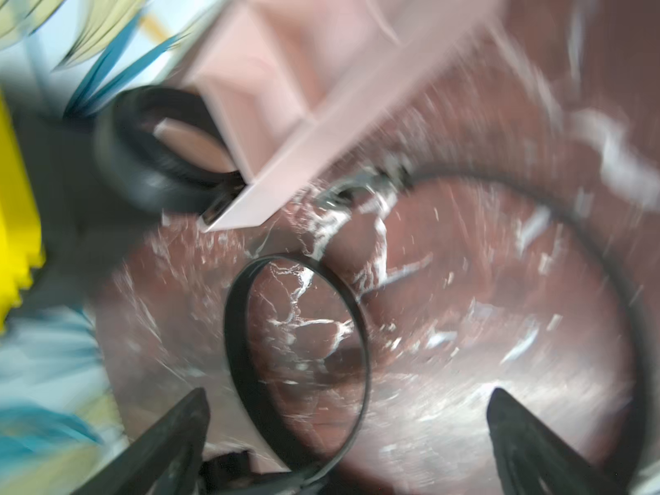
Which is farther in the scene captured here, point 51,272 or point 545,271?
point 51,272

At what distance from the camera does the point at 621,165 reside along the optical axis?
16.9cm

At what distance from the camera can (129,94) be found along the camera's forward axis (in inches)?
8.38

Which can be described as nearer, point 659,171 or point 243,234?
point 659,171

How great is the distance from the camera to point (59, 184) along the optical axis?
32.4 centimetres

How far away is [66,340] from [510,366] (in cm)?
80.1

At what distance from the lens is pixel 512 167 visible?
199mm

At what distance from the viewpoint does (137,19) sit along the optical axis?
1.156 feet

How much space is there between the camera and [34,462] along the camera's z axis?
1.737 ft

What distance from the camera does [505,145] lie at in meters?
0.200

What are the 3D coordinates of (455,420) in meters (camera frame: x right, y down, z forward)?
(0.109, 0.140, 0.237)

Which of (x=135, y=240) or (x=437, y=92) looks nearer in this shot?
(x=437, y=92)

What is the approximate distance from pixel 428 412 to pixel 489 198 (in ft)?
0.599

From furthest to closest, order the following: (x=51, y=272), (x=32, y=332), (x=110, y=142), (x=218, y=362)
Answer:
1. (x=32, y=332)
2. (x=51, y=272)
3. (x=218, y=362)
4. (x=110, y=142)

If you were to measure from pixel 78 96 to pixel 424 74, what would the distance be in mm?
499

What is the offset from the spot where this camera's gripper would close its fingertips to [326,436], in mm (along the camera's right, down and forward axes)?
(-9, 142, 210)

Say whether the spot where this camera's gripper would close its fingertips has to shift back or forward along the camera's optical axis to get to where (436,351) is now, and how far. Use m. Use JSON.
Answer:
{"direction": "forward", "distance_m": 0.144}

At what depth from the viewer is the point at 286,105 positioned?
290mm

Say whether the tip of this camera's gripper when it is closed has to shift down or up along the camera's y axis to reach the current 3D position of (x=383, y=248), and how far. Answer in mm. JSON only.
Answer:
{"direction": "up", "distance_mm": 49}

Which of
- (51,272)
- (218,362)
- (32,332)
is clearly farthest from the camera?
(32,332)

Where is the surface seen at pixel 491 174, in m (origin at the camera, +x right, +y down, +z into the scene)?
(0.125, -0.053, 0.207)

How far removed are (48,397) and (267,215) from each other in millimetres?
615

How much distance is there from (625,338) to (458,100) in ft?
0.642

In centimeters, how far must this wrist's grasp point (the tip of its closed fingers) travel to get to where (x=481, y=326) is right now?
17.1

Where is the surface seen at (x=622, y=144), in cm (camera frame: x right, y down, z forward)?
(19.0, -6.2, 16.8)

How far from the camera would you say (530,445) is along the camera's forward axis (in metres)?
0.071

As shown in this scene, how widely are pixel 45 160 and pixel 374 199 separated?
362mm
